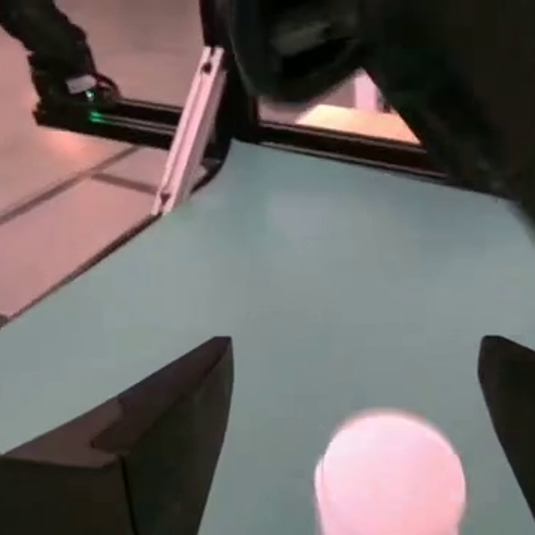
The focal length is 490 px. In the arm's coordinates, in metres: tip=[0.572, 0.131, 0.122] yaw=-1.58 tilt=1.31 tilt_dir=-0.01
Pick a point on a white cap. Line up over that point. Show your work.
White cap: pixel (390, 480)
Going straight down, the gripper lands at: (350, 438)
Offset right in the picture ~ 0.009 m
Offset up in the picture ~ -0.011 m
Picture right, in the arm's axes = (cos(yaw), sin(yaw)) = (cos(-1.58), sin(-1.58)) = (-0.009, -1.000)
Picture up, in the arm's axes = (-sin(yaw), cos(yaw)) = (1.000, -0.009)
Move = offset right * picture right + offset up * picture up = 0.009 * (-0.009, -1.000) + (-0.011) * (1.000, -0.009) = (-0.011, -0.009) m
New position = tip + move = (0.572, 0.131) + (-0.011, -0.009) = (0.561, 0.122) m
Length of the move = sqrt((-0.011)**2 + (-0.009)**2) = 0.014 m
Lined up already (within 0.02 m)? 0.014 < 0.02, so yes
